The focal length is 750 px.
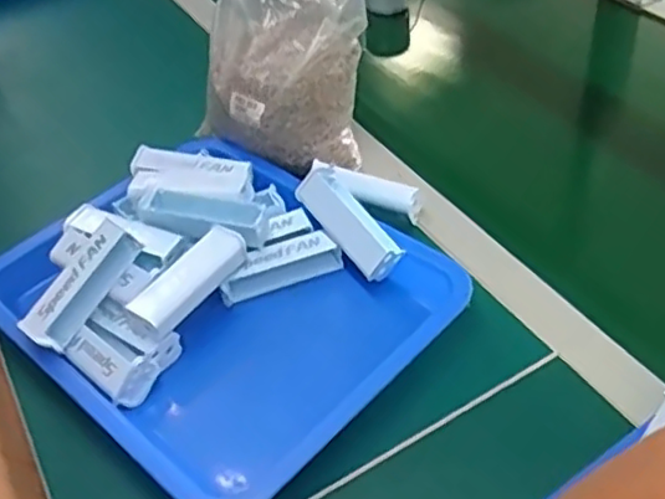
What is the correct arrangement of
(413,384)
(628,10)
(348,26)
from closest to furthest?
(413,384) < (348,26) < (628,10)

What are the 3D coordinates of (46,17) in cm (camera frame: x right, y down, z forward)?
(-38.6, -31.3, 102.7)

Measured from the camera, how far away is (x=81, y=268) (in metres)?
0.555

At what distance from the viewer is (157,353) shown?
0.543 metres

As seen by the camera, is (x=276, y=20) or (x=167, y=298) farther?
(x=276, y=20)

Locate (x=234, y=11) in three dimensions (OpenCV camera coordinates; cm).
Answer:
(-8.9, -21.6, 68.7)

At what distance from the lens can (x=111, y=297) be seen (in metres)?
0.561

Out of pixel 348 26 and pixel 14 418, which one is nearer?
pixel 14 418

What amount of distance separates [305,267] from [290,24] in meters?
0.227

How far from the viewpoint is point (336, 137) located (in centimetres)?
69.4

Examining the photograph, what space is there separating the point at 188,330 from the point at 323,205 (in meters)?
0.147

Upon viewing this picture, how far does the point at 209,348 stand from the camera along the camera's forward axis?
59.4cm

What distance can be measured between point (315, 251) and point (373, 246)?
0.188 feet

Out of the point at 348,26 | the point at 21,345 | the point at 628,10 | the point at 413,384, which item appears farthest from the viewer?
the point at 628,10

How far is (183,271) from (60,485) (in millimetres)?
195

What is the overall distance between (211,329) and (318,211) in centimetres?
12.8

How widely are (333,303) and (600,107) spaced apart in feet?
2.050

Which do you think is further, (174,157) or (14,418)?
(174,157)

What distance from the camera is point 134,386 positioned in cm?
53.2

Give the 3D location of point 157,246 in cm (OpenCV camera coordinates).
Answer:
(-13.7, -0.2, 59.1)

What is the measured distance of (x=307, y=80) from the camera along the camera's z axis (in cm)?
66.5

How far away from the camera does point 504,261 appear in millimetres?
635

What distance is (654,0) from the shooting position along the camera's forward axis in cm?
92.4
